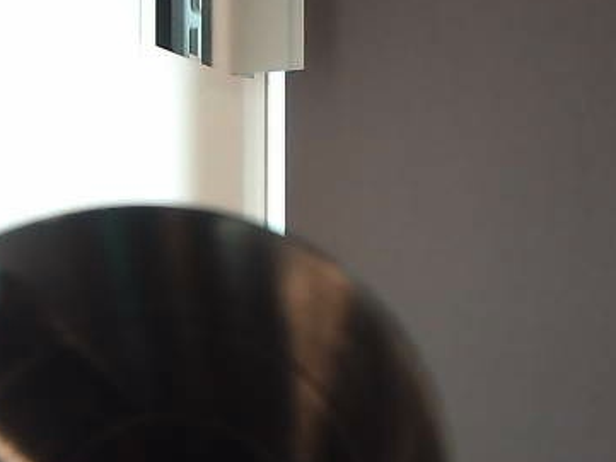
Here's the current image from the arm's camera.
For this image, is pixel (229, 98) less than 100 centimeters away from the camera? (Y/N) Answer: Y.
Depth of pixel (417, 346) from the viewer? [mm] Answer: Approximately 514 millimeters.
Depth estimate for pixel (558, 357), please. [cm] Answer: Approximately 48.0 centimeters.
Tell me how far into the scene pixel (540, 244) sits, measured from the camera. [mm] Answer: Approximately 485 millimeters.
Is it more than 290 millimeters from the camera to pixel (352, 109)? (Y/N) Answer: Y.
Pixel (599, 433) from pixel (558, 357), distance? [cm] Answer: Approximately 4.9 centimeters.
